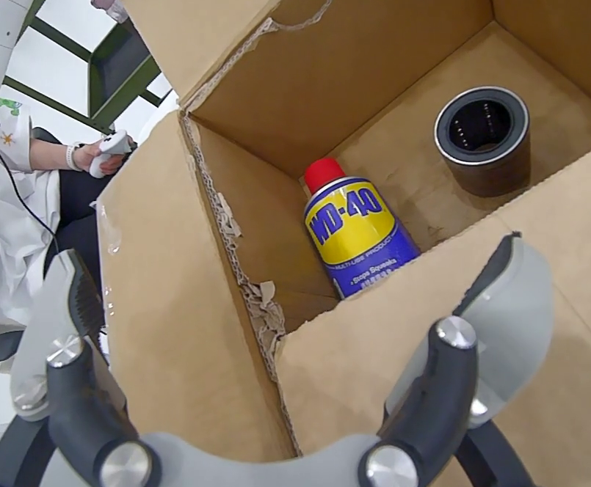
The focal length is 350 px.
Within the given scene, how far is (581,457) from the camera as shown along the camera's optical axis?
0.096m

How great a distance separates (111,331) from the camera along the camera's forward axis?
22.9 cm

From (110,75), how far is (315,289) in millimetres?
1094

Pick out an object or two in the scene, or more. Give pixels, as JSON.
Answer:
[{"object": "dark cylinder", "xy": [482, 140]}]

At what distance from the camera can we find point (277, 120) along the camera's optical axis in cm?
28.4

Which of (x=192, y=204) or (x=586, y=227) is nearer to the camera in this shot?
(x=586, y=227)

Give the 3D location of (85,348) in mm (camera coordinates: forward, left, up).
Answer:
(80, 50, -25)

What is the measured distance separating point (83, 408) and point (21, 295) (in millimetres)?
783

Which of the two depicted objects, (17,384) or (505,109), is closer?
(17,384)

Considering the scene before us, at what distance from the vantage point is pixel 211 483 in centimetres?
5.8

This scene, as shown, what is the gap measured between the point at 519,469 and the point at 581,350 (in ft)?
0.138

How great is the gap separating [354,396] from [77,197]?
2.541ft

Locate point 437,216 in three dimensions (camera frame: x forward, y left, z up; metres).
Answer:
(0.284, -0.113, 0.022)

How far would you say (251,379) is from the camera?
0.534 feet

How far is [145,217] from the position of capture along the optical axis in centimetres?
23.5

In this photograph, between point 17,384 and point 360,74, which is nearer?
point 17,384

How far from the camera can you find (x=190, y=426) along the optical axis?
0.583 feet

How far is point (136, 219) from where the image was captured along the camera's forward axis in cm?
24.1
